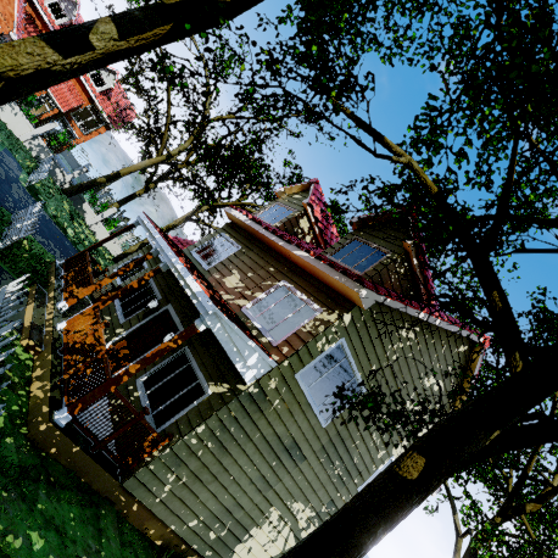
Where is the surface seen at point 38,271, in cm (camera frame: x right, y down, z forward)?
(-695, -27, 1174)

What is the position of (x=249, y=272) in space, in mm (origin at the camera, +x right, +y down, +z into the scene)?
(-860, -227, 11754)

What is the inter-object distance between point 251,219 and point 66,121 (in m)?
31.7

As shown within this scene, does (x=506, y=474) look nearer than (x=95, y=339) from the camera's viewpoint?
No

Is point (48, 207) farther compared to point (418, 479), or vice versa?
point (48, 207)

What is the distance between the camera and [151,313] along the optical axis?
1199cm

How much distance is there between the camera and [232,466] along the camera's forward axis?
8.76m

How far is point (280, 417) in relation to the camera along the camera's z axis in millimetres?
8945

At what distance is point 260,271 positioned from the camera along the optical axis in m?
11.6

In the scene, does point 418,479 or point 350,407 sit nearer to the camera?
point 418,479

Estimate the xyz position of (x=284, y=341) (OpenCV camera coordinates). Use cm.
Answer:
(15, 137, 882)

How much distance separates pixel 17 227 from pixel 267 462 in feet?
30.4

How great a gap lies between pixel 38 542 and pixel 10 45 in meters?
6.48

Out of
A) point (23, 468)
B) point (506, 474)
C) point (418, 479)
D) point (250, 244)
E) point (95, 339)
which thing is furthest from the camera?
point (506, 474)

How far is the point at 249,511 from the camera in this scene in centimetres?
953

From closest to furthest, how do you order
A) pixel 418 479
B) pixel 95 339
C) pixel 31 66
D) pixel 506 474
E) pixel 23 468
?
pixel 418 479, pixel 31 66, pixel 23 468, pixel 95 339, pixel 506 474

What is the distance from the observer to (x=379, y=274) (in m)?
9.45

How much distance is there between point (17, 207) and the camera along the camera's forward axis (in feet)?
47.9

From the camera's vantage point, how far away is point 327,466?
1033cm

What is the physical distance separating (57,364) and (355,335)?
623 cm

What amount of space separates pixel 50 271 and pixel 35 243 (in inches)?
75.4

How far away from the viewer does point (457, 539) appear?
21597mm

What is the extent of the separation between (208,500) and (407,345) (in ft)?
19.1
